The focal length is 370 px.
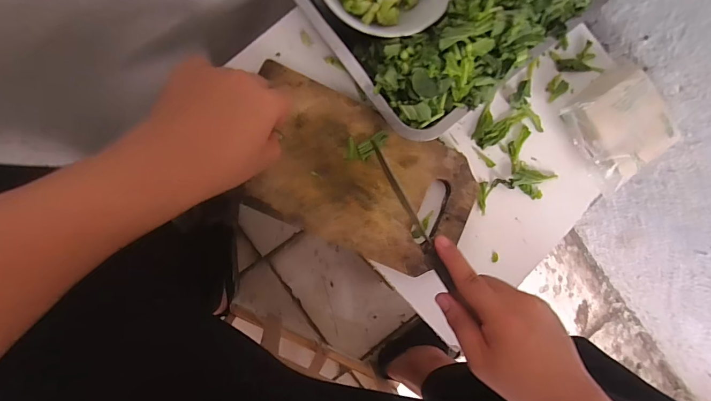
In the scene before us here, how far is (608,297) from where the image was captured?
0.841 metres

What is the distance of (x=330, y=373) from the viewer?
0.747 metres

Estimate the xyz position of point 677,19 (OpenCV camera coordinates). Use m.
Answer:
(0.370, -0.208, 0.422)

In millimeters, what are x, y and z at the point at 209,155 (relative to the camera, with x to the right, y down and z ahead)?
(-109, -34, 273)

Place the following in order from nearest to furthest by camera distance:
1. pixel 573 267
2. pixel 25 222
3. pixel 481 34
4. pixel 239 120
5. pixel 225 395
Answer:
pixel 25 222
pixel 239 120
pixel 481 34
pixel 225 395
pixel 573 267

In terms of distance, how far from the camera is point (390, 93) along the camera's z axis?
38.5 centimetres

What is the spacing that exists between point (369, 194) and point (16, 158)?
1.361 ft

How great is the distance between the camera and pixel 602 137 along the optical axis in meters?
0.431

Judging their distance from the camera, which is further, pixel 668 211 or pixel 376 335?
pixel 376 335

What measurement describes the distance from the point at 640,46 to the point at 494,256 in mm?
332

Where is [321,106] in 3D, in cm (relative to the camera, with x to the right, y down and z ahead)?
(-3.7, -10.3, 40.3)

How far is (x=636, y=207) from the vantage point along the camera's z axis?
63.4 centimetres

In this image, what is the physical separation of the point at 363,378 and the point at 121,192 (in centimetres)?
66.3

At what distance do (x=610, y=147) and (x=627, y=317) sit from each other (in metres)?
0.615

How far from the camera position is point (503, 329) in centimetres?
31.0

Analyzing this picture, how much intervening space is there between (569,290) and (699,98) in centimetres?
51.2

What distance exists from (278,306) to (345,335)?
5.94 inches

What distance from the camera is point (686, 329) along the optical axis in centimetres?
71.1

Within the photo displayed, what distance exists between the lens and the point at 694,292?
63.3 centimetres

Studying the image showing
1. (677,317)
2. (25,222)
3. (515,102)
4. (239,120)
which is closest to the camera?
(25,222)

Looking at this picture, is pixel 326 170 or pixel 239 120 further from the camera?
pixel 326 170

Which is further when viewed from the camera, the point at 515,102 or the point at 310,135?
the point at 515,102

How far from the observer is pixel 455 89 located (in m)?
0.391
